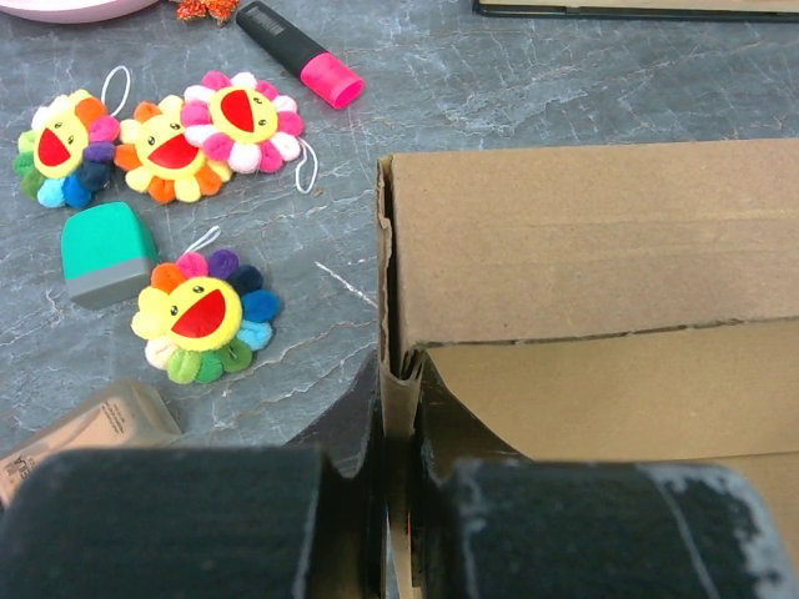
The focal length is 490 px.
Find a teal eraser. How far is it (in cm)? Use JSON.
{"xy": [109, 255], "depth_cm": 25.8}
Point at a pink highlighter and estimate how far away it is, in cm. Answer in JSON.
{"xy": [326, 75], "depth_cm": 30.6}
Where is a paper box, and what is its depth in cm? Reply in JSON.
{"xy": [597, 293], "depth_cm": 8.7}
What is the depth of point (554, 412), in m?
0.181
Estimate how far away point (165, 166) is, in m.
0.281
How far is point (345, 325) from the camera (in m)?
0.270
